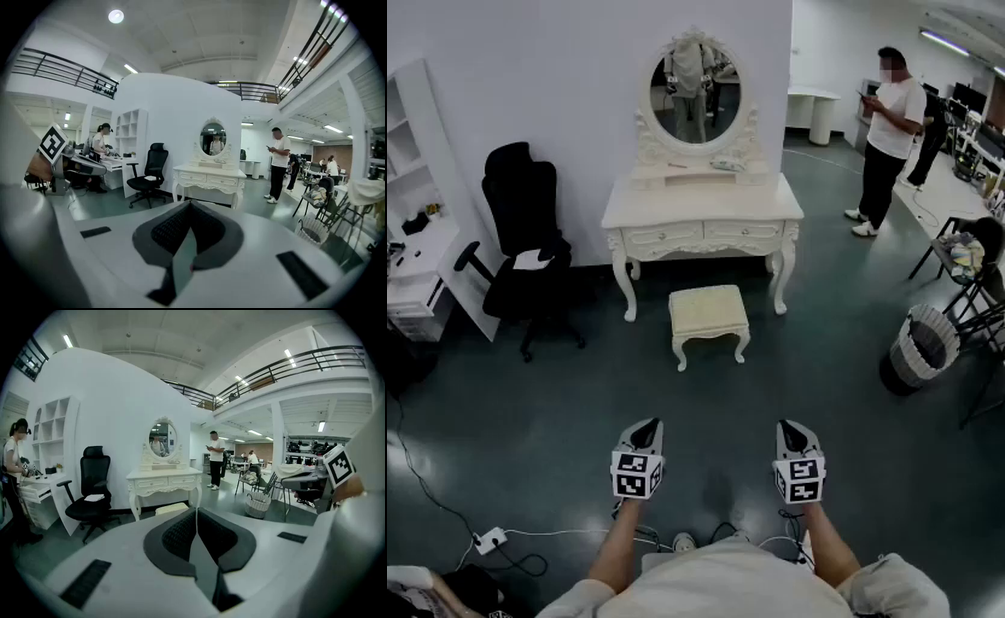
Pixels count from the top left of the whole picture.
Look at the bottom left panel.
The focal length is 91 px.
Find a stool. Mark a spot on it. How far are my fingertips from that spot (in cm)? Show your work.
Where the fingertips would meet: pixel (199, 507), depth: about 11.0 cm
Stool: pixel (170, 507), depth: about 93.0 cm
Ahead = object depth - fingertip depth = 93.0 - 11.0 = 82.0 cm
Right of the fingertips: about -26.0 cm
Down from the fingertips: about 42.2 cm
Distance = sqrt(ahead^2 + right^2 + down^2) = sqrt(82.0^2 + (-26.0)^2 + 42.2^2) = 95.8 cm
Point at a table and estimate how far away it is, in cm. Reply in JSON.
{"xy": [163, 480], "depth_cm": 107.4}
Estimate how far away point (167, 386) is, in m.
1.243
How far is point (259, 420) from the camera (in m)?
3.193
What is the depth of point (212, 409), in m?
3.468
